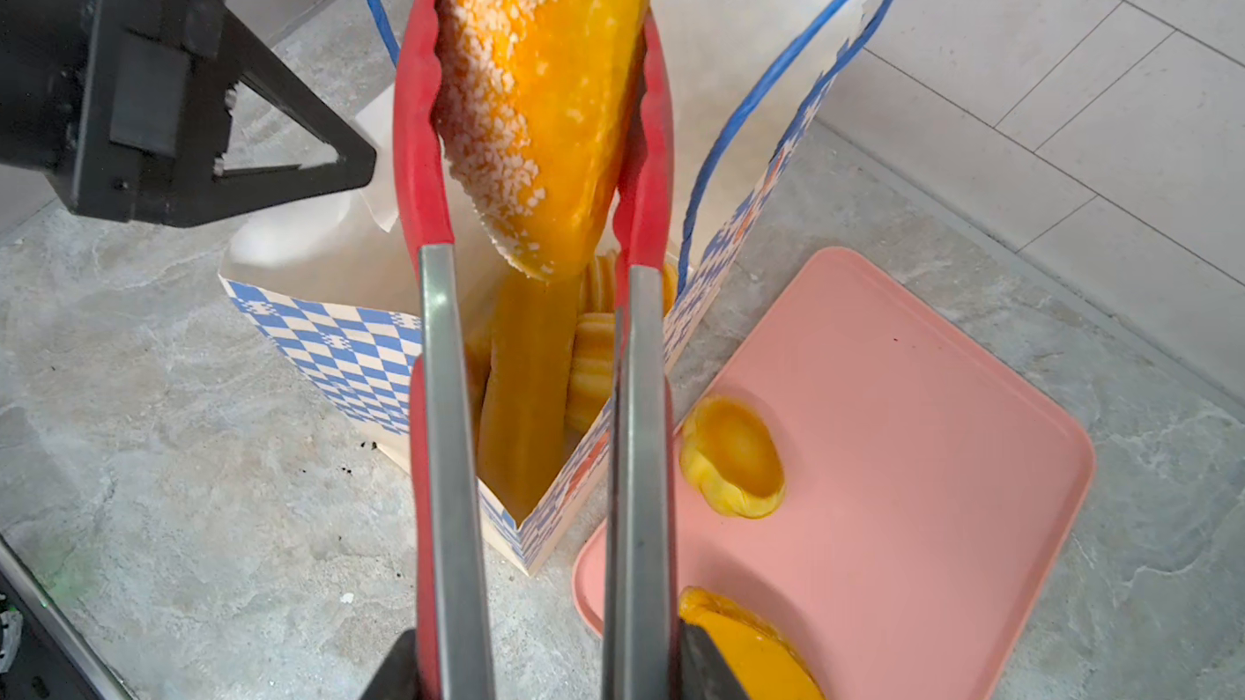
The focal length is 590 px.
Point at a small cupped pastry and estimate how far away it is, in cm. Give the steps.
Position in the image: (733, 459)
Opposite edges: (699, 491), (767, 427)
Span in the image = sqrt((767 - 699)**2 + (491 - 427)**2) = 93 px
Physical span ~ 7.1 cm
Depth = focal length * physical span / span in the image = 590 * 7.1 / 93 = 45.0 cm
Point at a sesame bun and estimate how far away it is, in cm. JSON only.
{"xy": [551, 27], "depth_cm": 11.0}
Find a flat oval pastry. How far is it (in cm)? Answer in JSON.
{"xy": [768, 688], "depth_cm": 37.0}
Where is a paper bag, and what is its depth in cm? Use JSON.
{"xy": [330, 340], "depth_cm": 24.5}
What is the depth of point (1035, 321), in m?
0.53
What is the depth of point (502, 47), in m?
0.11
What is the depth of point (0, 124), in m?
0.16
